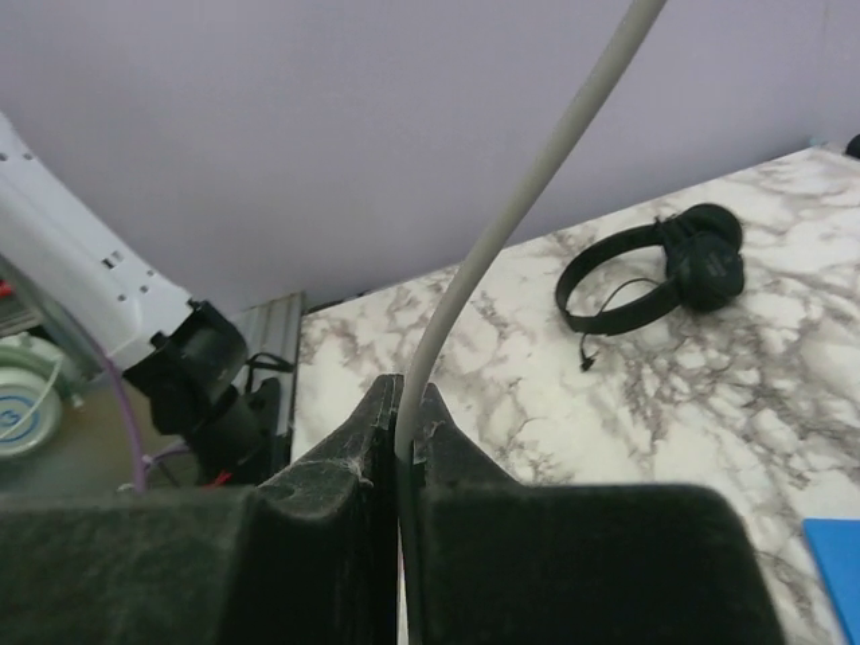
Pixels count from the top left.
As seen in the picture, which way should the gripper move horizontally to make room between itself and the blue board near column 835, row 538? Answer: left
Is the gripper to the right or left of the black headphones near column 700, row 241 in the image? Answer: left
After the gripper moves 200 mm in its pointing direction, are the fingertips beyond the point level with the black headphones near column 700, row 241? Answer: no
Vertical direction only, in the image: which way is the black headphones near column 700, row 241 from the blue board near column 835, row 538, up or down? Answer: up
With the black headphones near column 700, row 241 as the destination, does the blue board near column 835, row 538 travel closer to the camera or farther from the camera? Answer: farther
